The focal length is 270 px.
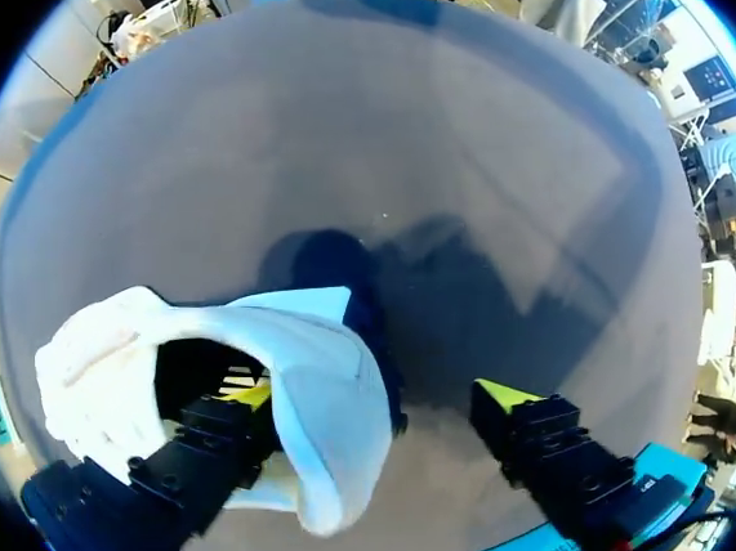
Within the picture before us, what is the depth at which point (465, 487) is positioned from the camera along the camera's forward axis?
0.541 feet

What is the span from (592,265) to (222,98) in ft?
1.13

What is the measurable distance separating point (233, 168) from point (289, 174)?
43 millimetres

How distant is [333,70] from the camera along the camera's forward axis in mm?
170

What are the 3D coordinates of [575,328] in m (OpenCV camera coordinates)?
(0.172, 0.044, 0.176)

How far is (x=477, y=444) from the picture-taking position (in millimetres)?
167

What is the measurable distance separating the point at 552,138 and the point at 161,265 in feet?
1.11

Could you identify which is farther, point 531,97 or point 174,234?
point 531,97

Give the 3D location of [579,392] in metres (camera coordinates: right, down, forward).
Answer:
(0.190, 0.106, 0.175)

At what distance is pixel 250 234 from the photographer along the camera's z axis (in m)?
0.16

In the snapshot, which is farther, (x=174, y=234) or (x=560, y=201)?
(x=560, y=201)

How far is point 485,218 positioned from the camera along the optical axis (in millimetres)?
173

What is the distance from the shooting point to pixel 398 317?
16.7 centimetres

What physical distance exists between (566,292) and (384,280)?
0.489 feet

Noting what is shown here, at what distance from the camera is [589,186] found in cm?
18.3

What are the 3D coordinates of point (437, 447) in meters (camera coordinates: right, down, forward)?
(0.049, 0.125, 0.165)

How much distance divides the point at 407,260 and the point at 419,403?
9.5 centimetres

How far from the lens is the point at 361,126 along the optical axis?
0.17 meters

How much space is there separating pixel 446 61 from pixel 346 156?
0.14m

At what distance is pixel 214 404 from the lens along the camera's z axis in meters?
0.07
